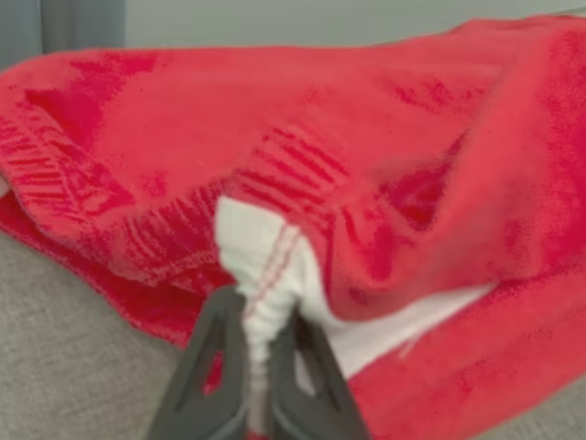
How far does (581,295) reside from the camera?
5.35 inches

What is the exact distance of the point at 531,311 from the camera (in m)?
0.132

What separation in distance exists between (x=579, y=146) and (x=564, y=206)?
0.42 inches

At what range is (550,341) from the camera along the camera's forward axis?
0.470 ft

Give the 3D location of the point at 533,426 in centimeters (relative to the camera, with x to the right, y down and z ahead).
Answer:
(7.2, 6.2, 20.6)

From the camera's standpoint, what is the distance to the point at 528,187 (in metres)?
0.124

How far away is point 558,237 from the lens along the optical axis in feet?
0.420

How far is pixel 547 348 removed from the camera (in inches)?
5.66

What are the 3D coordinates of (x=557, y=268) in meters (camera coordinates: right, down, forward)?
(0.050, 0.009, 0.133)

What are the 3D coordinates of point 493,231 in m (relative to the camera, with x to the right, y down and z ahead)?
(0.035, 0.002, 0.124)

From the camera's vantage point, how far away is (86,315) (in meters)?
0.193

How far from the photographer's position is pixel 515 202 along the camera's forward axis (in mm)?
123

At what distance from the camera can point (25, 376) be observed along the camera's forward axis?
0.580ft
